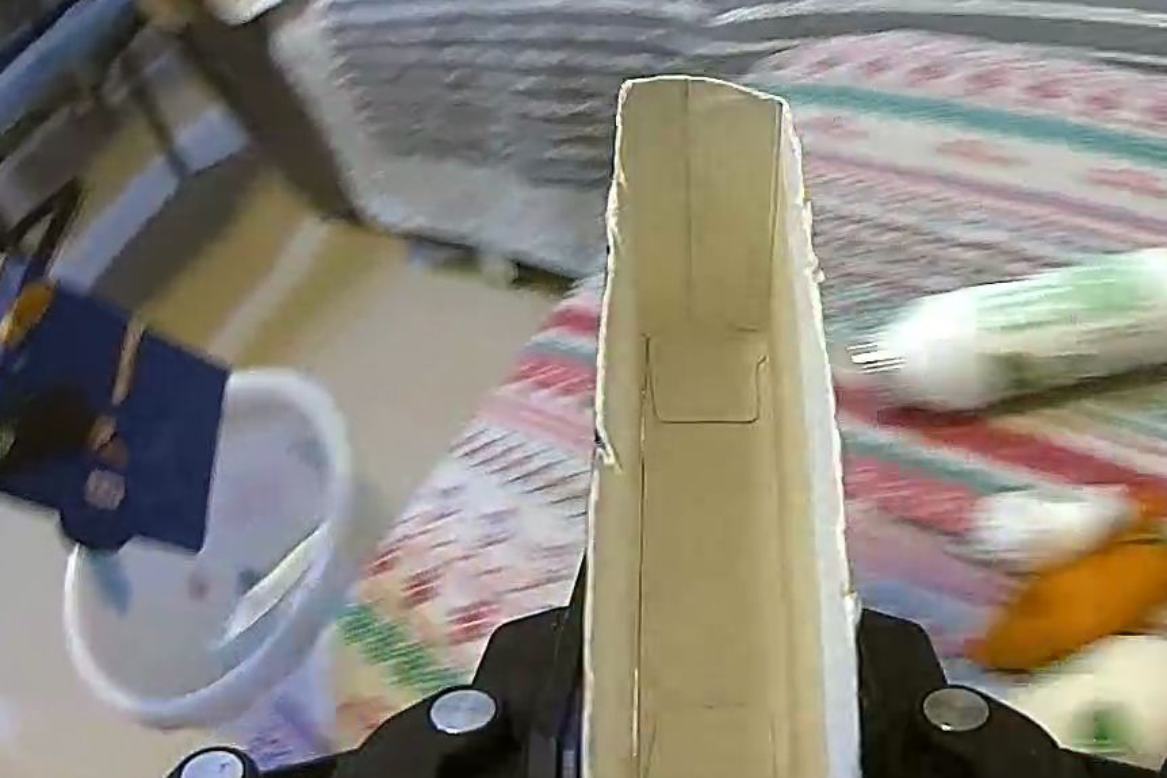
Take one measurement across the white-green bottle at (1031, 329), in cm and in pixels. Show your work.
Physical size ≈ 3.6 cm
Opposite edges: (1020, 277), (1046, 392)
Size in the image = sqrt((1046 - 1020)^2 + (392 - 277)^2) = 118 px
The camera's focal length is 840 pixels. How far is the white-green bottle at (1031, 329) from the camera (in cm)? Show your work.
Depth = focal length * physical size / size in the image = 840 * 3.6 / 118 = 25.6 cm
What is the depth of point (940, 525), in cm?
24.1
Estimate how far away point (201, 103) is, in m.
1.653
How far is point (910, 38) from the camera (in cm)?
40.3
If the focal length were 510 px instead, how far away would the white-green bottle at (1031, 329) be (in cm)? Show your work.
Depth = focal length * physical size / size in the image = 510 * 3.6 / 118 = 15.6 cm
